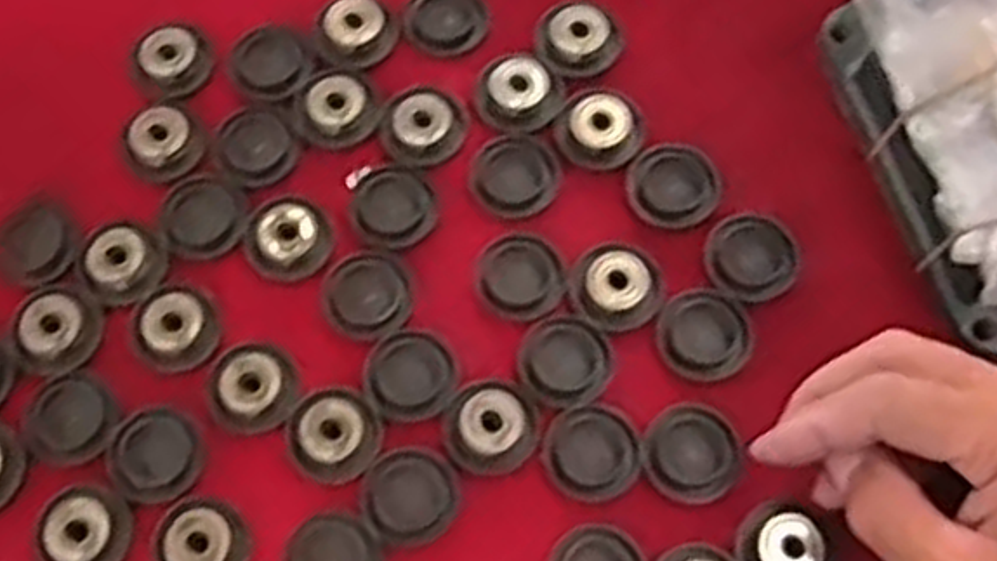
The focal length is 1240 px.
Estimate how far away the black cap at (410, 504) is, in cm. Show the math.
Opposite edges: (410, 448), (410, 547)
Real span ~ 3.4 cm
Apparent span = 547 - 448 = 99 px
Distance = focal length * real span / apparent span = 1240 * 3.4 / 99 = 42.6 cm
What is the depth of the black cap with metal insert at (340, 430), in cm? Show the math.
Opposite edges: (335, 388), (335, 484)
Real span ~ 3.3 cm
Apparent span = 484 - 388 = 96 px
Distance = focal length * real span / apparent span = 1240 * 3.3 / 96 = 42.6 cm
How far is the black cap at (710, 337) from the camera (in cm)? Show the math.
Opposite edges: (656, 336), (753, 336)
Real span ~ 3.4 cm
Apparent span = 753 - 656 = 97 px
Distance = focal length * real span / apparent span = 1240 * 3.4 / 97 = 43.5 cm
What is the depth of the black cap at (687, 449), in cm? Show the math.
Opposite edges: (643, 454), (743, 454)
Real span ~ 3.4 cm
Apparent span = 743 - 643 = 100 px
Distance = focal length * real span / apparent span = 1240 * 3.4 / 100 = 42.2 cm
